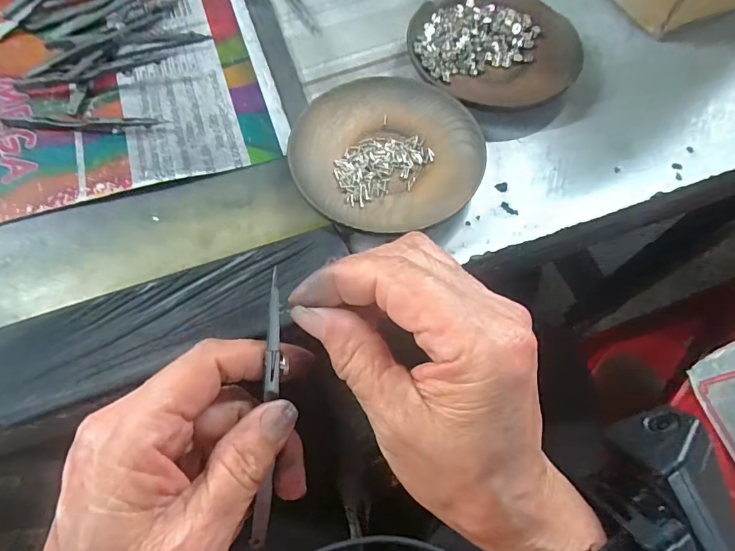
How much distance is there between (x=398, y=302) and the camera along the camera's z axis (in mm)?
144

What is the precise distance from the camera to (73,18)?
32.6cm

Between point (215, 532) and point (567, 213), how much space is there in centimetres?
24.9

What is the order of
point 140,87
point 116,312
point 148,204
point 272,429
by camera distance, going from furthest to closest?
1. point 140,87
2. point 148,204
3. point 116,312
4. point 272,429

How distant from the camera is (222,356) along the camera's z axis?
0.521 feet

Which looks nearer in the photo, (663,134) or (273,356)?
(273,356)

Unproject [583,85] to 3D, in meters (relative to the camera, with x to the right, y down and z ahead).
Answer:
(0.149, -0.131, 0.322)

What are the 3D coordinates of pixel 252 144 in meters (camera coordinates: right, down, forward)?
(-0.074, -0.083, 0.286)

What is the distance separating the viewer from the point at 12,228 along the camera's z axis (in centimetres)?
25.2

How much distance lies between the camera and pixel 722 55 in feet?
1.128

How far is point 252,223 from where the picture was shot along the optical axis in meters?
0.262

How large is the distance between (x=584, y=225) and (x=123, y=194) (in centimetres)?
27.9

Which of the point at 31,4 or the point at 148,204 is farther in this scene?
the point at 31,4

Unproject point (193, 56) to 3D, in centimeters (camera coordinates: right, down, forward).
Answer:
(-12.4, -15.5, 31.8)

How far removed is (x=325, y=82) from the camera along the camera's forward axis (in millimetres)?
318

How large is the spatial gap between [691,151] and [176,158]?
0.328m

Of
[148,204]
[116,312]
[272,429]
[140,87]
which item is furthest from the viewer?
[140,87]

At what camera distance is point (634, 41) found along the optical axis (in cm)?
34.4

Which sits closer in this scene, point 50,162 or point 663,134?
point 50,162

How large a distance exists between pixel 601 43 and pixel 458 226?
0.198 metres

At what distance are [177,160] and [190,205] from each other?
3.3 centimetres

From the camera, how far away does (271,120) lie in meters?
0.294

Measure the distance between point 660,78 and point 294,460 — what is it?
35.5cm
